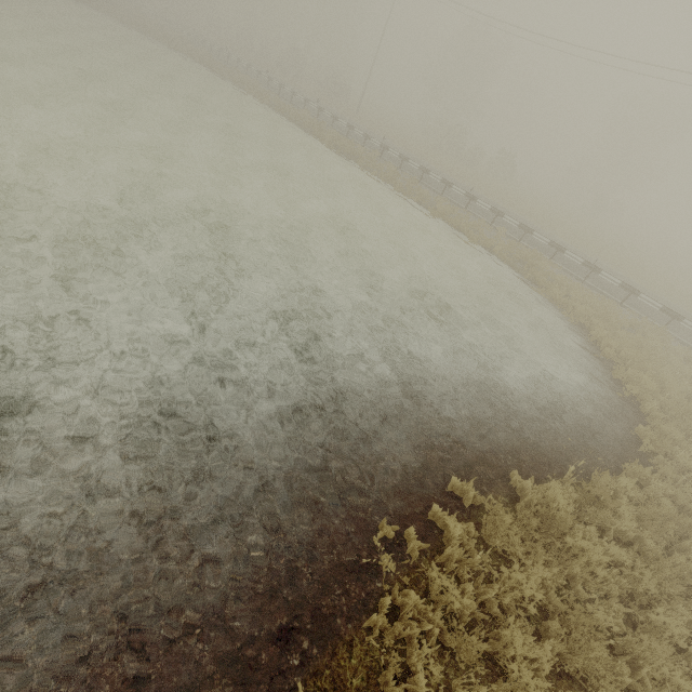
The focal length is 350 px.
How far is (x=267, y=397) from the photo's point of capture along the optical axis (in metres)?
6.11

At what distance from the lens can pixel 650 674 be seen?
439 cm

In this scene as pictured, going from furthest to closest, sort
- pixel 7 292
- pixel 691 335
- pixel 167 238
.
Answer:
pixel 691 335, pixel 167 238, pixel 7 292

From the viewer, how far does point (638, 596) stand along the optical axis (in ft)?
17.8

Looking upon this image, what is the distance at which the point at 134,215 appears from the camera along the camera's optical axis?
9.52 m

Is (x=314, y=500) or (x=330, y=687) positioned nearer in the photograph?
(x=330, y=687)

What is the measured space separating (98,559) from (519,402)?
850cm

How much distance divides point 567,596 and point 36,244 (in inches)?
458

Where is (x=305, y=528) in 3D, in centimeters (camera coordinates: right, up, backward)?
(-54, -244, -462)

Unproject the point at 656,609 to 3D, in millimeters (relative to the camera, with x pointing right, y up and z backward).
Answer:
(4433, -3754, -4934)

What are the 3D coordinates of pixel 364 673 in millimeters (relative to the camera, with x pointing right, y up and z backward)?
(202, -3486, -3688)

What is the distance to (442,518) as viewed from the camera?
17.0 ft

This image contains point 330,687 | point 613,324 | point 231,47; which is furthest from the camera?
point 231,47

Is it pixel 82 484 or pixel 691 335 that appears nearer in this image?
pixel 82 484

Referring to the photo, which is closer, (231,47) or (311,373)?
(311,373)

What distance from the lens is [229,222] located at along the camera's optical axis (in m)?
11.1

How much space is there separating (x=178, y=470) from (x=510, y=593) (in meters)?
4.68

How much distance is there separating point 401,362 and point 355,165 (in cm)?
1852

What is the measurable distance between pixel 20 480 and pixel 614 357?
52.6 feet

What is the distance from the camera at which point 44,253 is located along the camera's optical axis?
7230 millimetres

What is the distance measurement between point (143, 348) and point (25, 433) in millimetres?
2041

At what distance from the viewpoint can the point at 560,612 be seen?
4746mm
